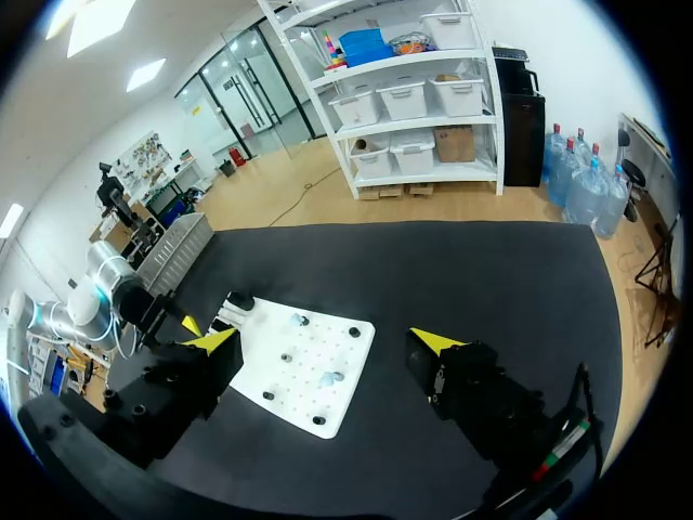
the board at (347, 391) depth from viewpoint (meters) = 0.230
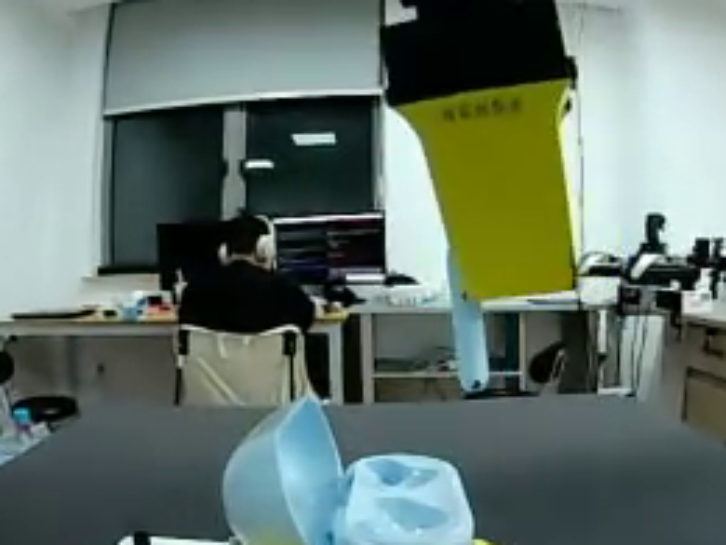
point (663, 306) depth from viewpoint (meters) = 1.930
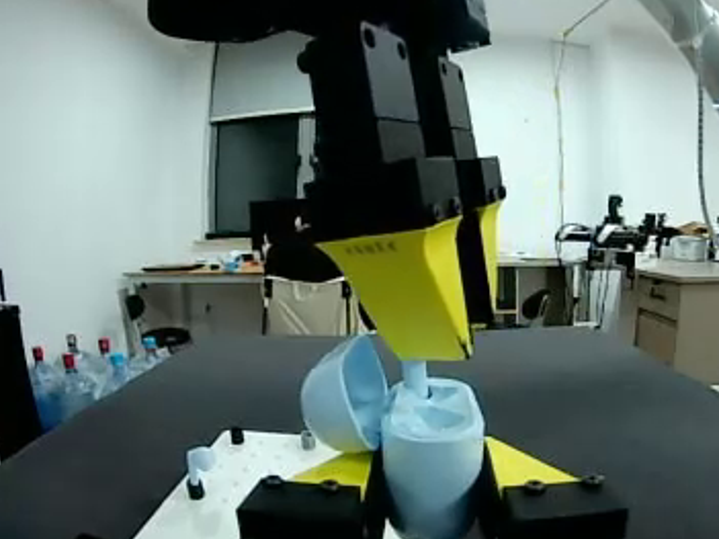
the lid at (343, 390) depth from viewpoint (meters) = 0.099
